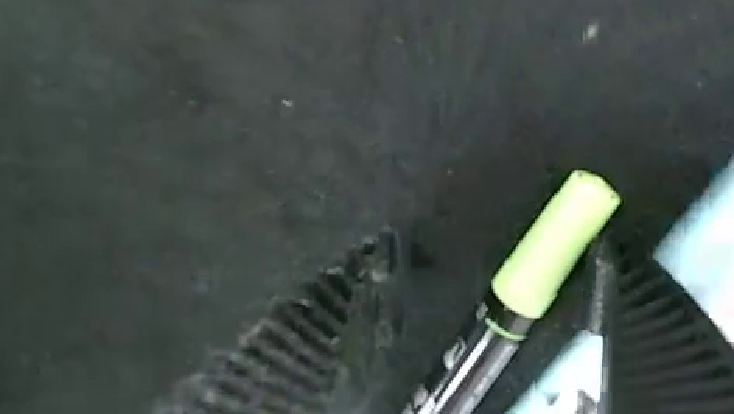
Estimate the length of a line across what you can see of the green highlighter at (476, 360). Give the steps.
True span ≈ 1.0 cm
Edges: (452, 344), (498, 376)
Span in pixels = √((498 − 452)² + (376 − 344)²) = 56 px
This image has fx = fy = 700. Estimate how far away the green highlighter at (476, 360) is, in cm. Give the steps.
Depth = focal length × true span ÷ span in pixels = 700 × 1.0 ÷ 56 = 12.5 cm
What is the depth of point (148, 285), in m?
0.134
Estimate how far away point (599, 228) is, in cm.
12.2
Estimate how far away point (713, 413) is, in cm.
8.9
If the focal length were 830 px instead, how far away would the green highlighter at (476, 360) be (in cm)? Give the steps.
Depth = focal length × true span ÷ span in pixels = 830 × 1.0 ÷ 56 = 14.8 cm
